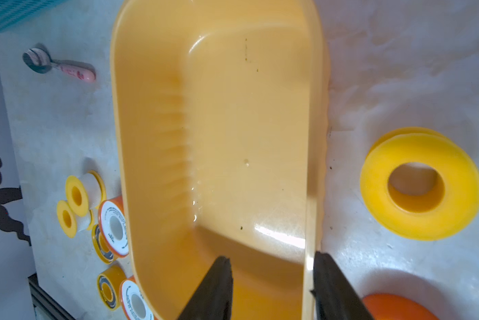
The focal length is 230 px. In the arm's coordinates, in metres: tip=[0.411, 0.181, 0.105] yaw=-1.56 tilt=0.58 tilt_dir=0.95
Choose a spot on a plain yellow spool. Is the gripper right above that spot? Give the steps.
Plain yellow spool: at (460, 188)
Going straight down, the gripper lands at: (331, 195)
Error right in the image ≈ 0.071 m
Error up in the image ≈ 0.024 m
Image right, in the arm's axes = (cos(yaw), sin(yaw)) = (cos(-1.56), sin(-1.56)) = (0.011, -1.000)
Image up, in the arm's axes = (-sin(yaw), cos(yaw)) = (1.000, 0.011)
Move = error right · image right + error up · image up = 0.071 · (0.011, -1.000) + 0.024 · (1.000, 0.011) = (0.025, -0.071) m
New position = tip + move = (0.411, 0.181) + (0.025, -0.071) = (0.436, 0.110) m
Distance to move = √(0.025² + (-0.071)²) = 0.075 m
Lined up (within 0.02 m)? 0.075 ≥ 0.02, so no
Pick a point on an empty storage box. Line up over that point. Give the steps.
Empty storage box: at (151, 124)
Going straight down, the gripper lands at: (331, 195)
Error right in the image ≈ -0.153 m
Error up in the image ≈ 0.047 m
Image right, in the arm's axes = (cos(yaw), sin(yaw)) = (cos(-1.56), sin(-1.56)) = (0.011, -1.000)
Image up, in the arm's axes = (-sin(yaw), cos(yaw)) = (1.000, 0.011)
Move = error right · image right + error up · image up = -0.153 · (0.011, -1.000) + 0.047 · (1.000, 0.011) = (0.045, 0.154) m
New position = tip + move = (0.411, 0.181) + (0.045, 0.154) = (0.456, 0.335) m
Distance to move = √(0.045² + 0.154²) = 0.160 m
Lined up to begin with (within 0.02 m)? 0.160 ≥ 0.02, so no
